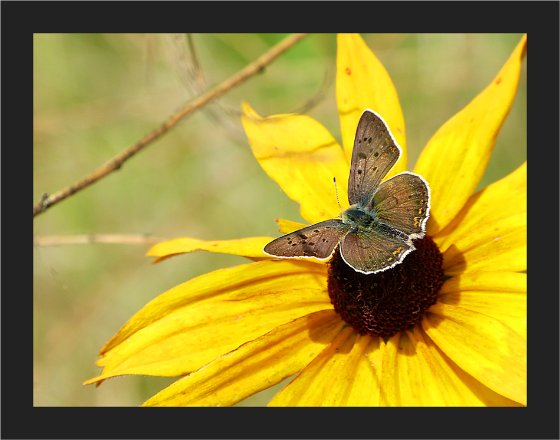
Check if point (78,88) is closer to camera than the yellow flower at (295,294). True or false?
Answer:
false
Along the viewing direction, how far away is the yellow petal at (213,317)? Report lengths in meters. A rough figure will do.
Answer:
0.11 meters
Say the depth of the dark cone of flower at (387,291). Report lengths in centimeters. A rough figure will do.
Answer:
11 centimeters
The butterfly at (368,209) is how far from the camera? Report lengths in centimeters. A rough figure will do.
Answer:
11 centimeters
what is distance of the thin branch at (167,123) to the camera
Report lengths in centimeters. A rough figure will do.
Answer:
12 centimeters
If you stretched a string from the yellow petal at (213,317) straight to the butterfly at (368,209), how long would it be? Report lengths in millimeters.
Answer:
31 millimeters
